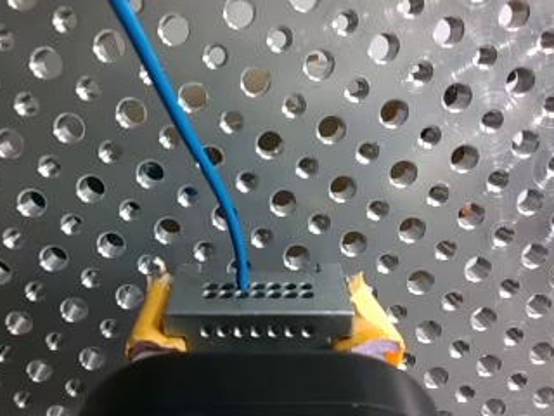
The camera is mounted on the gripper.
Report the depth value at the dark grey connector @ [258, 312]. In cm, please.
Approx. 11 cm
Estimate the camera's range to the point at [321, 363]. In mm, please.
Approx. 81 mm
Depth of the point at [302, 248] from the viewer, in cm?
Approx. 18 cm
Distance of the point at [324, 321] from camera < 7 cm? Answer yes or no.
No
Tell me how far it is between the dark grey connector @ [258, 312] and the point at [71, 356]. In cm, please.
Approx. 11 cm
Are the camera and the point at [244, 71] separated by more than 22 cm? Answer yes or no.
No
